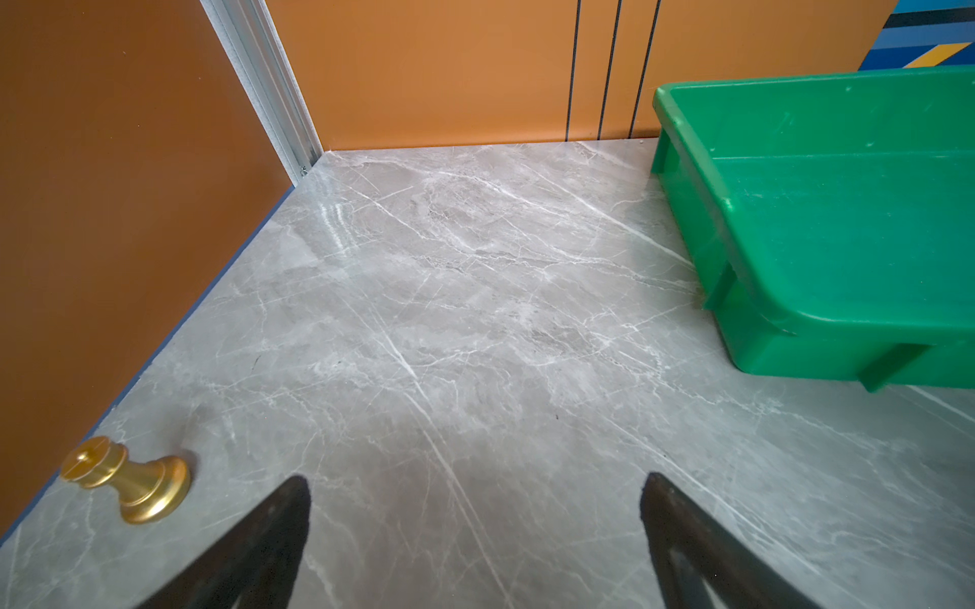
Prompt: Would the small brass knob at (126,482) get closer to the centre if the camera's view shifted right?
Response: no

Prompt: Would a sideways shift to the camera's right take the gripper toward or away from the small brass knob at (126,482)?
Response: away from

Prompt: Counting pixel columns from the left edge, does the green tray at (823,221) come after the middle column?
Response: yes

